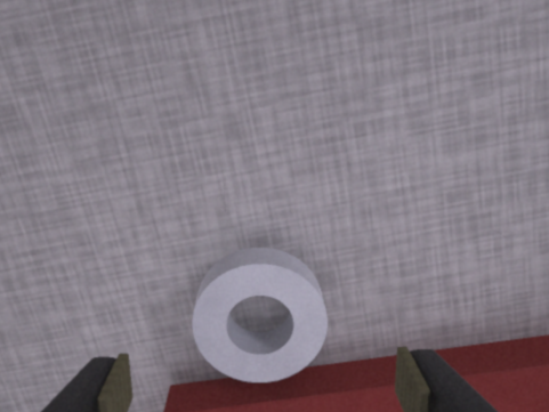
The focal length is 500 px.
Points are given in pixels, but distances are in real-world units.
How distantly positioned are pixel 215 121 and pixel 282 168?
1.48 inches

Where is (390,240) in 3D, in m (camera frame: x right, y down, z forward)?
(0.057, 0.017, 0.245)

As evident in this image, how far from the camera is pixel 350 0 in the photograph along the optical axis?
0.685 feet

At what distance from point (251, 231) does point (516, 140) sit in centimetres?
13.0

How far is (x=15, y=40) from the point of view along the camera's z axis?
20.9 centimetres

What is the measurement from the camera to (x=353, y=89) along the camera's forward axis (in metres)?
0.221

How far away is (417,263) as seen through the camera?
9.80 inches

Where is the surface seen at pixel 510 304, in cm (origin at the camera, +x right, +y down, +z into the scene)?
(12.1, 5.0, 25.8)

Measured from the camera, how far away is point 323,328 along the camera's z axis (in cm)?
23.7

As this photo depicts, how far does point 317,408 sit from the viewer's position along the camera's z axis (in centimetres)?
24.5

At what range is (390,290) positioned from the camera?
0.831 ft

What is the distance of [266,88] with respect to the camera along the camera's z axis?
219mm

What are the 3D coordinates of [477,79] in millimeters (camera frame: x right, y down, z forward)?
(90, -56, 221)

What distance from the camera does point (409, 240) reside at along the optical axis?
24.5 centimetres
